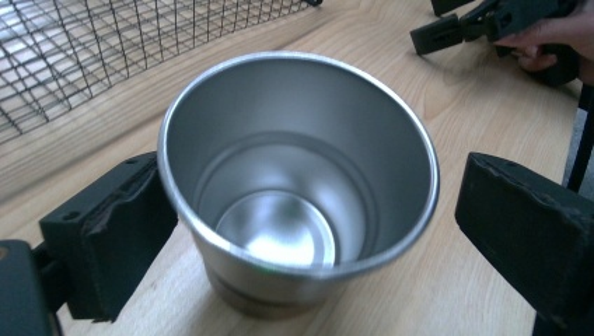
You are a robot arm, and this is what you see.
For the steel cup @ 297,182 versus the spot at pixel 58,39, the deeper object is the spot at pixel 58,39.
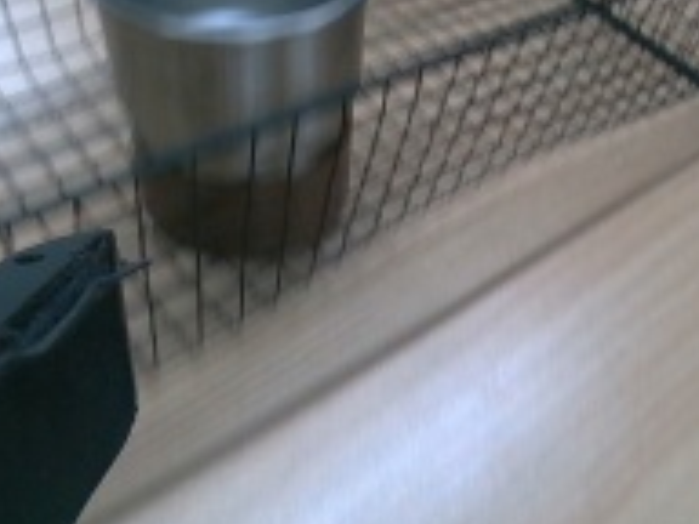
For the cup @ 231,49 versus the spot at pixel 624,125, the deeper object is the spot at pixel 624,125.
